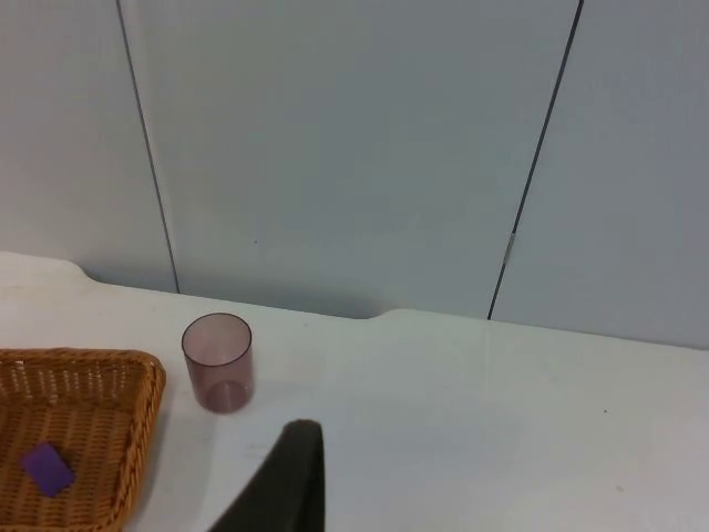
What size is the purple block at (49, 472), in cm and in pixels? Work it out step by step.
True size: about 4.7 cm
Edges: (33, 450), (62, 489)
Size in the image = sqrt((62 - 33)^2 + (489 - 450)^2) = 49 px
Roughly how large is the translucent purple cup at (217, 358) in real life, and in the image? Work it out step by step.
True size: about 10.1 cm
Edges: (216, 314), (219, 412)
Size in the image = sqrt((219 - 216)^2 + (412 - 314)^2) = 98 px
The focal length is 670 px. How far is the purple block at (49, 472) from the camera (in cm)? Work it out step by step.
Distance from the camera = focal length * true size / size in the image = 670 * 4.7 / 49 = 64.3 cm
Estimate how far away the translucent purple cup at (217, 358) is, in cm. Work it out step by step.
Distance from the camera = focal length * true size / size in the image = 670 * 10.1 / 98 = 69.1 cm
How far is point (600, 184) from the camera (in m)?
0.67
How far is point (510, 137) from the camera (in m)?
0.65
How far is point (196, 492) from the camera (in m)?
0.65
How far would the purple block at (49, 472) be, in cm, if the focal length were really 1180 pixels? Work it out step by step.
Distance from the camera = focal length * true size / size in the image = 1180 * 4.7 / 49 = 113.2 cm
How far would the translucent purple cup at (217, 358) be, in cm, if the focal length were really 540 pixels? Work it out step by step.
Distance from the camera = focal length * true size / size in the image = 540 * 10.1 / 98 = 55.7 cm
